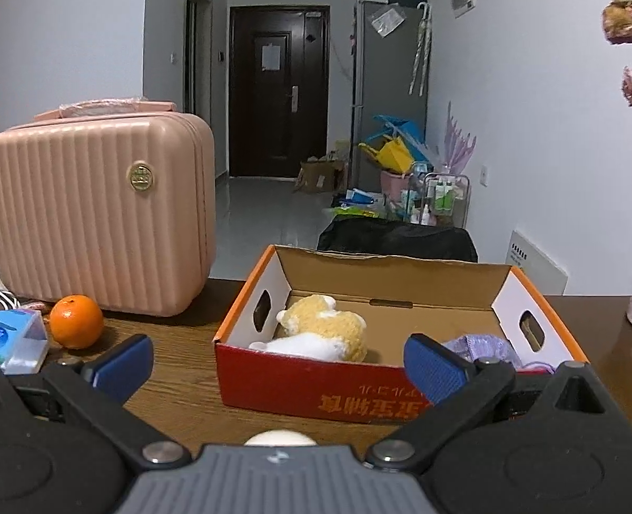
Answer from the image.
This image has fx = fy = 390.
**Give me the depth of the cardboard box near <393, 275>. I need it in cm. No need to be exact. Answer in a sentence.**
The distance from the camera to the cardboard box near <393, 275> is 51 centimeters.

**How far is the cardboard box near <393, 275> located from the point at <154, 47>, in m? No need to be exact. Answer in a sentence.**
Measured in 3D, the distance from the cardboard box near <393, 275> to the point at <154, 47> is 2.71 meters.

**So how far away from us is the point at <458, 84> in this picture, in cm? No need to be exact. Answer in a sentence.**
In this image, the depth of the point at <458, 84> is roughly 204 centimeters.

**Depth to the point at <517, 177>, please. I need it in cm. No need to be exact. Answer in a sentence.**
The camera sees the point at <517, 177> at a depth of 140 centimeters.

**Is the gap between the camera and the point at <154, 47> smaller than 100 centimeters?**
no

